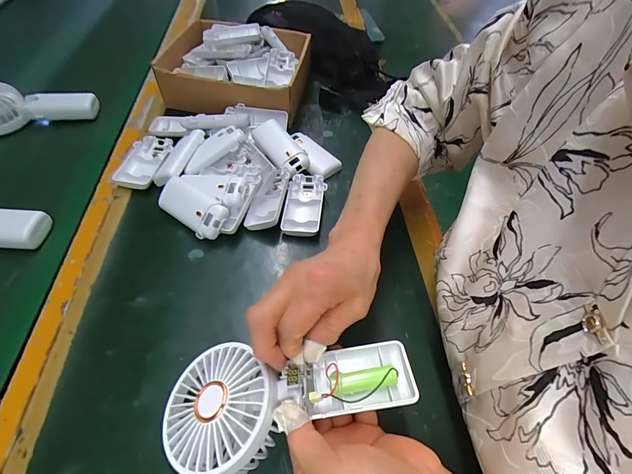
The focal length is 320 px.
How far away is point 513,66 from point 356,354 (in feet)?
0.823

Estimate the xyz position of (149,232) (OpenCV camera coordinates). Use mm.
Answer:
(-197, -6, 379)

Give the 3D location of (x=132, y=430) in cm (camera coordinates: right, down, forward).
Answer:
(-14.9, 15.7, 26.0)

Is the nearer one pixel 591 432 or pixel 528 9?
pixel 591 432

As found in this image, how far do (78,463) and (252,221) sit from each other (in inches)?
10.34

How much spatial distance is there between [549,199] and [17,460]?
413 mm

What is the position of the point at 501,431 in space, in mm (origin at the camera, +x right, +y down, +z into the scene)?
(113, 119, 196)

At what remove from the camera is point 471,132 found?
0.969 feet

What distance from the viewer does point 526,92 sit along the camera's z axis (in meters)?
0.210

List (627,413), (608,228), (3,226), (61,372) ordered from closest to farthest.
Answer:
(627,413) → (608,228) → (61,372) → (3,226)

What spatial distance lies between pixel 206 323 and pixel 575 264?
297 millimetres

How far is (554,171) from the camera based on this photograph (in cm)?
18.5

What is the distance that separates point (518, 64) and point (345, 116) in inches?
12.81

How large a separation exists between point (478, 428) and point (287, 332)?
14.2cm

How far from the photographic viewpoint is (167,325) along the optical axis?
12.20 inches

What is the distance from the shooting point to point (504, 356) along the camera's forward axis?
208 millimetres

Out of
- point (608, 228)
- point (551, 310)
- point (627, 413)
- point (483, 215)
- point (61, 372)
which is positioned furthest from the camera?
point (61, 372)

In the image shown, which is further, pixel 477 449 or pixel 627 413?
pixel 477 449

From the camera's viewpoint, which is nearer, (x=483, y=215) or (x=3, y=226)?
(x=483, y=215)

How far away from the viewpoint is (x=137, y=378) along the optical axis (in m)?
0.282

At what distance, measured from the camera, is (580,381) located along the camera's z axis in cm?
17.1

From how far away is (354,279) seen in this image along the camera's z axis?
0.232 meters

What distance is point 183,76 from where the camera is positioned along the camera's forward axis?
466mm
